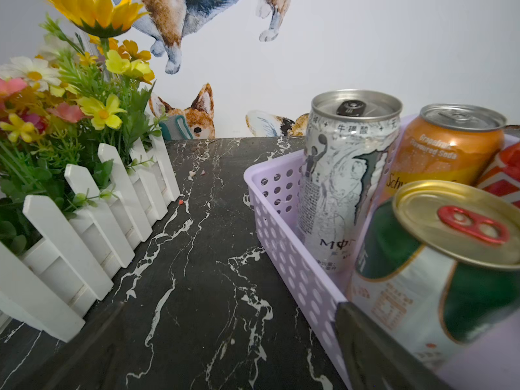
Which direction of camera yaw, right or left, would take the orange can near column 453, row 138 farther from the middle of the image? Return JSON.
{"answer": "left"}
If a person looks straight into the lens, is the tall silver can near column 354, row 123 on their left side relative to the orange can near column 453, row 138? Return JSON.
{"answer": "no"}
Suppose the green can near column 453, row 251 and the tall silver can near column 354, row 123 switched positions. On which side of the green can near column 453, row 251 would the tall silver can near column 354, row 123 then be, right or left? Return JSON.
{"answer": "right"}
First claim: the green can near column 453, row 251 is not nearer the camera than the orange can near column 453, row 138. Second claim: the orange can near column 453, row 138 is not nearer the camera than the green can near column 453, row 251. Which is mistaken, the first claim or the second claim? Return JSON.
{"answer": "the first claim"}
